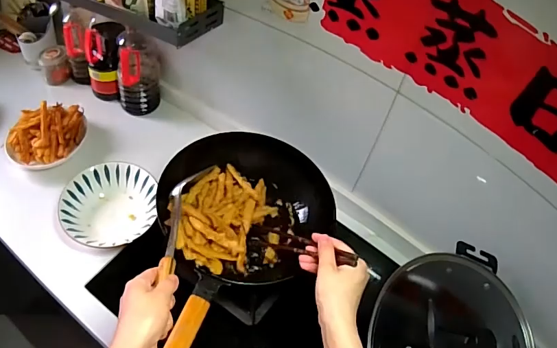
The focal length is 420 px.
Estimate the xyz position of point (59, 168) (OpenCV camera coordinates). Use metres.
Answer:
(-0.482, -0.025, 0.855)

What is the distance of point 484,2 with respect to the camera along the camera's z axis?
521 mm

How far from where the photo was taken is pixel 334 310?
48.3 cm

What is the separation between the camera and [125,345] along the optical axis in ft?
1.243

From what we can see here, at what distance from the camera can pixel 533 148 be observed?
0.587 metres

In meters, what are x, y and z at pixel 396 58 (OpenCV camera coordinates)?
(0.198, -0.193, 0.664)

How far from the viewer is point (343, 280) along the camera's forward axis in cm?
50.1

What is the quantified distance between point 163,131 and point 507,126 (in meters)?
0.736

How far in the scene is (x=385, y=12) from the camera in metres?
0.623

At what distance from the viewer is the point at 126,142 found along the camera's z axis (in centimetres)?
92.1

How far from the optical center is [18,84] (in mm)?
1017

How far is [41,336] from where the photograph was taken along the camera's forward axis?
4.207 feet

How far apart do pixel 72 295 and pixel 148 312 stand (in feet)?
1.217

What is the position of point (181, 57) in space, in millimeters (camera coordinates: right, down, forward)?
(-230, -296, 1013)
